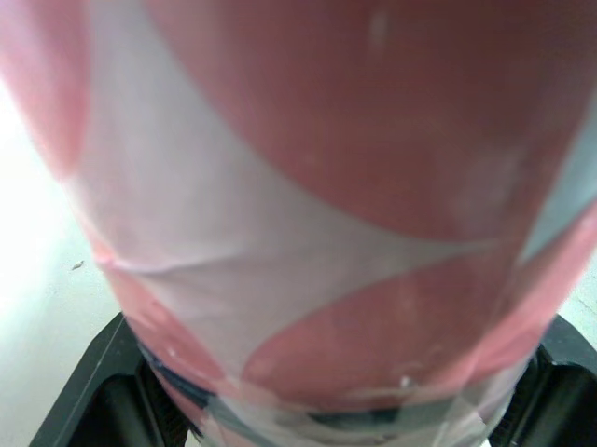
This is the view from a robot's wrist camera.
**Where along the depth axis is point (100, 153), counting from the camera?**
0.050 meters

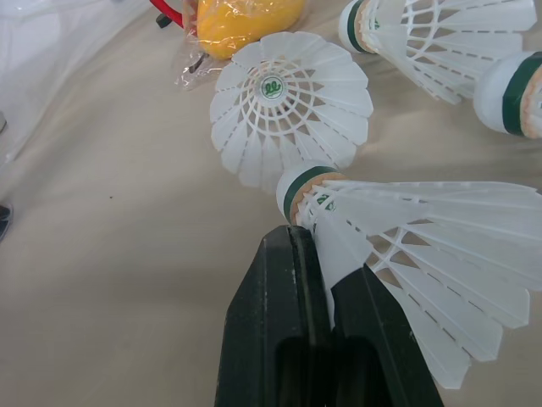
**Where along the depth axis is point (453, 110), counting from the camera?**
0.149 meters

